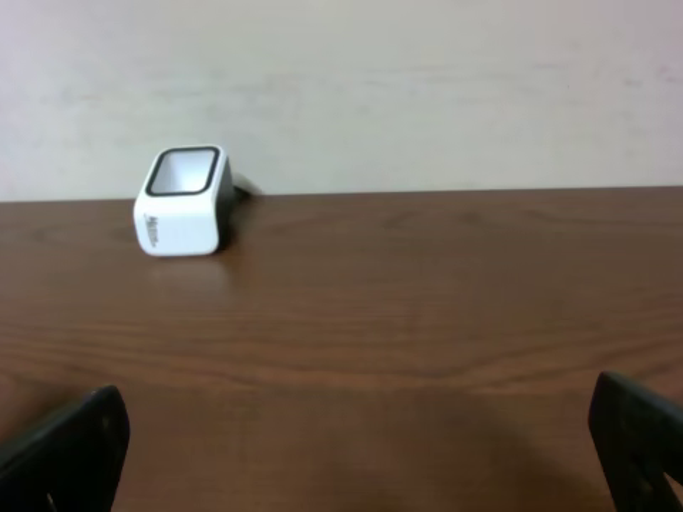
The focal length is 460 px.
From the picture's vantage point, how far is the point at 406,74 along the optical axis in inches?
20.95

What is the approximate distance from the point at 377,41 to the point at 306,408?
15.98 inches

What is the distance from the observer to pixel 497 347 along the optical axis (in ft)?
1.140

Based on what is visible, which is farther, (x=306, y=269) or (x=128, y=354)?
(x=306, y=269)

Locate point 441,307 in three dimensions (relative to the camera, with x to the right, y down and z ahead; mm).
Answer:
(86, 44, 393)

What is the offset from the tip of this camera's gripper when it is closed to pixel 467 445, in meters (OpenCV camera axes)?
(0.075, 0.081, 0.183)

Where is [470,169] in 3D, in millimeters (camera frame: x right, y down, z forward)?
(164, -109, 583)

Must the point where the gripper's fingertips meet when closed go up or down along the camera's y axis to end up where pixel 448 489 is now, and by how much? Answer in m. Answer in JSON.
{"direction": "down", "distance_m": 0.096}

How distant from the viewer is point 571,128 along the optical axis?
544 millimetres

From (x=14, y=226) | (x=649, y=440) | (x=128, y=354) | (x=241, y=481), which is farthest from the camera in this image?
(x=14, y=226)

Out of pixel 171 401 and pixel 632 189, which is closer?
pixel 171 401

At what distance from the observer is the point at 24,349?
38.7 cm

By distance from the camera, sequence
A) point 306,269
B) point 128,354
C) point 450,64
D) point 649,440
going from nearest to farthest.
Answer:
point 649,440 → point 128,354 → point 306,269 → point 450,64

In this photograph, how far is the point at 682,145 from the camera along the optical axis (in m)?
0.541

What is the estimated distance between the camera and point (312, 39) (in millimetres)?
522

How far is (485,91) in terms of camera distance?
1.748ft

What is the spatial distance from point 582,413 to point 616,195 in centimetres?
36.2

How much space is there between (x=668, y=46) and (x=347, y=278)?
432mm

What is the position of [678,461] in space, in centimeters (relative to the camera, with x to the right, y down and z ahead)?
(5.2, 3.2, 7.1)

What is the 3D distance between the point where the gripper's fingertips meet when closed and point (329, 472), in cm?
19.9

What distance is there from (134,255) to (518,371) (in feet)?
1.345

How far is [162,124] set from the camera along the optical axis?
59.1cm

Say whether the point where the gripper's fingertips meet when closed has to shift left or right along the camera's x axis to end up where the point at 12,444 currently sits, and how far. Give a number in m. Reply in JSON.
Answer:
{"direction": "left", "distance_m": 0.051}

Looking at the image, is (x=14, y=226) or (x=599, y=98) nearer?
(x=599, y=98)

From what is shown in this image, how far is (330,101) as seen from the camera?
55.5cm

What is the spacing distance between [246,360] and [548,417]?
0.216 m

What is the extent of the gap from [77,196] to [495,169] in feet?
1.891
